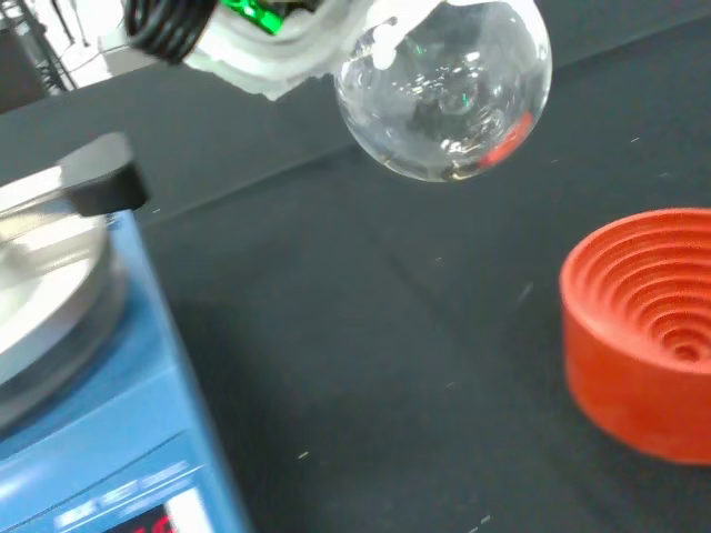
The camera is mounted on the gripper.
How far apart are the point at (560, 441) and the point at (392, 514) in real space, point to point (m)? Number only.
0.073
Along the viewing direction, how far away is the point at (632, 515) (m)? Number only.
0.243
Find the distance between the point at (619, 480) and the camera. (Unit: m) Number only.
0.255
How far would I have to move to get from the point at (586, 114) to the point at (606, 373) in a straight line (m)? Number only.
0.274
what depth is the point at (340, 129) at
(Unit: m) Number only.
0.532
What distance is the point at (560, 441) from the camera at (m)? Number only.
0.273
Estimate how far from the lens the point at (392, 514) is. (Unit: m) Number only.
0.261
